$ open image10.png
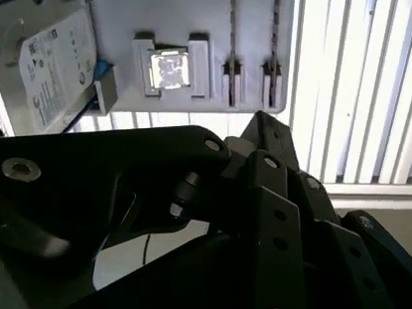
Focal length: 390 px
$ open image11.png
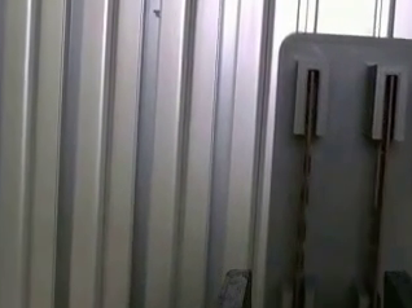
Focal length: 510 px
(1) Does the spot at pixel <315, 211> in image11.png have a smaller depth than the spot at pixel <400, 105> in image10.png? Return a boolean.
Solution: true
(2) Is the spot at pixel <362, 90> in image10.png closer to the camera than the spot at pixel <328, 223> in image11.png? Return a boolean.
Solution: false
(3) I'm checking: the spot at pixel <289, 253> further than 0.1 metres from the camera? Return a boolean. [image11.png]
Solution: true
